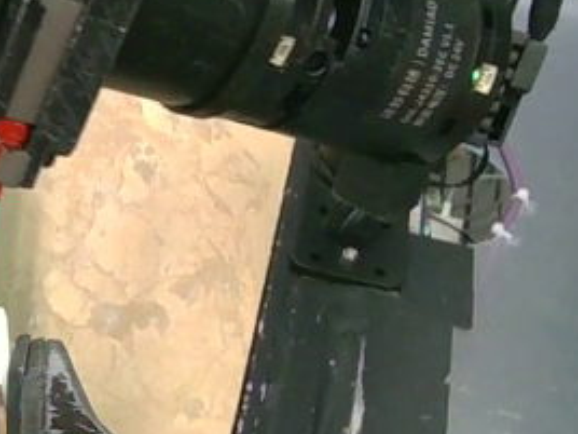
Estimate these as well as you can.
Say how far the spot at (503,57) is from the spot at (335,277). (in centimetres) Tell me briefly. -> My estimate is 36.3 centimetres.
What's the camera's distance to the spot at (262,234) (centimetres)? Tell me briefly. -> That's 62.6 centimetres.
Judging by depth only, is the spot at (335,277) nearer to the viewer than the spot at (417,104)? -> no
How far do you reckon the spot at (374,337) is from the spot at (417,104) (centimetres)? Tell me briefly. -> I get 35.6 centimetres.
What's farther from the viewpoint: the spot at (374,337) or the spot at (503,57)? Tell me briefly. -> That would be the spot at (374,337).
What distance separates the spot at (346,361) from the camera (centimetres)? Tell me briefly. -> Depth: 56.9 centimetres.
please estimate depth for the spot at (164,370)
(in centimetres) Tell me briefly. -> That's 54.5 centimetres.
